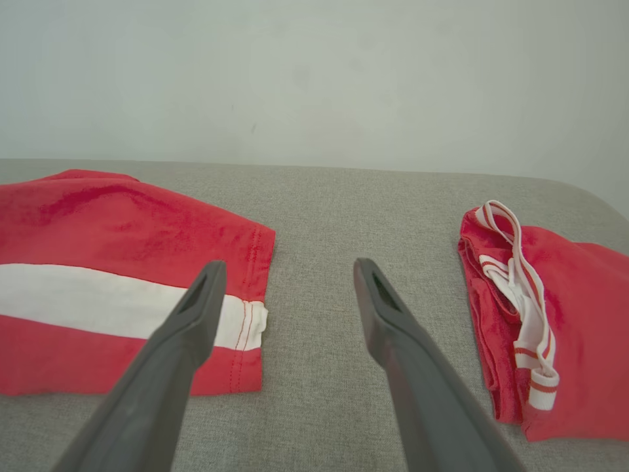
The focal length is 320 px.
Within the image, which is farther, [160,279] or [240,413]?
[160,279]

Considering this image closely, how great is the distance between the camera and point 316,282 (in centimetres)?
25.3

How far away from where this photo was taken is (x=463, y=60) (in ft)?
1.63

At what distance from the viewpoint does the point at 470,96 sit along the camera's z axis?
52.3 centimetres

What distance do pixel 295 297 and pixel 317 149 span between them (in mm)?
402

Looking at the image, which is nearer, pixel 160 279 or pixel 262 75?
pixel 160 279

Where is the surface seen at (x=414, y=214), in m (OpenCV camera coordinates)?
(0.102, -0.022, 0.337)

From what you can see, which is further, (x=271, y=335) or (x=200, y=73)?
(x=200, y=73)

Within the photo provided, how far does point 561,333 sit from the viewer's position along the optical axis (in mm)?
198

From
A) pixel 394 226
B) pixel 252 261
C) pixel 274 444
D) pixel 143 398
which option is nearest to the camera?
pixel 143 398

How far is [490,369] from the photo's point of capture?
0.19m

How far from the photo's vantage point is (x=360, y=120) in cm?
55.5

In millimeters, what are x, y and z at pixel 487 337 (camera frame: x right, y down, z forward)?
(114, 67, 208)

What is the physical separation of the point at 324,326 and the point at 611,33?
0.59m

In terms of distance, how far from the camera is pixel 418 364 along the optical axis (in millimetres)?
70

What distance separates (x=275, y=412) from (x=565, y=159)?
63.5 cm

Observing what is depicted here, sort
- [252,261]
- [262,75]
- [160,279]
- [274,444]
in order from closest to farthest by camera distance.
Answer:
[274,444]
[160,279]
[252,261]
[262,75]

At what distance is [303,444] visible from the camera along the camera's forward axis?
167mm

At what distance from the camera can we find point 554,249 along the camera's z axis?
0.814ft

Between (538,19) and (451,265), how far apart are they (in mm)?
421

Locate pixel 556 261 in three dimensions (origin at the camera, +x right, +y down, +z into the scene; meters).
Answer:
(0.180, 0.019, 0.241)

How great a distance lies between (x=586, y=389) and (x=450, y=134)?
0.47m

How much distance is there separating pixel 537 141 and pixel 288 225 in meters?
0.48
